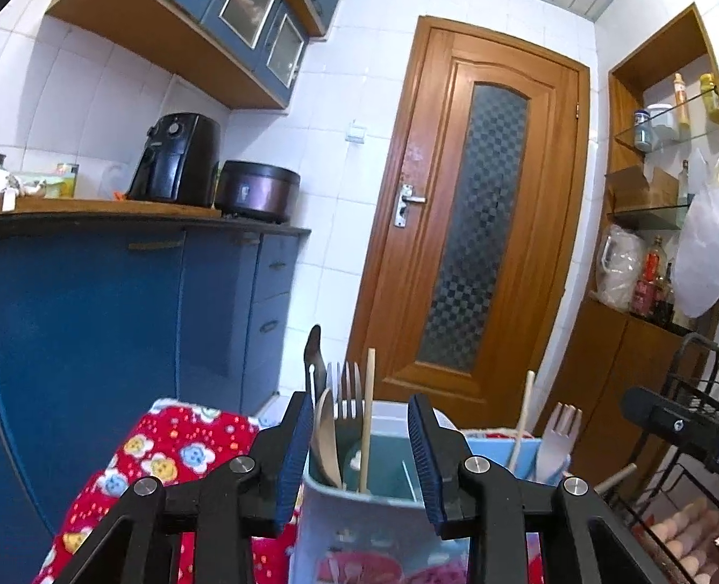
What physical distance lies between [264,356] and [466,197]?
104.4 cm

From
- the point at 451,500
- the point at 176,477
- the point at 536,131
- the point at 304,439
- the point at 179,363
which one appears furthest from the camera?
the point at 536,131

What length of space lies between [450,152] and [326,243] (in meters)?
0.654

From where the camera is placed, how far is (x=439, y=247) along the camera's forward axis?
133.1cm

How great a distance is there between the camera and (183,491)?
69 millimetres

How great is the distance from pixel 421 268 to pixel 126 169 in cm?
119.4

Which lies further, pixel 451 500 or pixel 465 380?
pixel 465 380

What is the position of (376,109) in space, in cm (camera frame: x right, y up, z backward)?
(6.9, 79.3, -128.5)

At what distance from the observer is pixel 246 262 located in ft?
3.097

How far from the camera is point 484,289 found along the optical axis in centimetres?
133.1

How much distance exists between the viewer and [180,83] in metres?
0.962

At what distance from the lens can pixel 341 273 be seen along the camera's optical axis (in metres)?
1.409

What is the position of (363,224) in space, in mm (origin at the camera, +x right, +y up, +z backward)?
(15, 281, -1367)

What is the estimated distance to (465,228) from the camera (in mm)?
1309

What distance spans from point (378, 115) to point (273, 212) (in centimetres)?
62.8

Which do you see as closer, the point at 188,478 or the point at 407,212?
the point at 188,478

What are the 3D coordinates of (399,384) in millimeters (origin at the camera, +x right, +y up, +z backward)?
(176, -408, -1427)

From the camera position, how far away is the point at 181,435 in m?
0.319

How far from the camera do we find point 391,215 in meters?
1.337

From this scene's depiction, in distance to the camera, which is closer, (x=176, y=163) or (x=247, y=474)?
(x=247, y=474)

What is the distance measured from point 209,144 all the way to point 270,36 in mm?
544

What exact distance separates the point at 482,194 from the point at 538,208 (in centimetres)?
25.3

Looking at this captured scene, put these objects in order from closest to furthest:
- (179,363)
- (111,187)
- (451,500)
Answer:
(451,500), (179,363), (111,187)
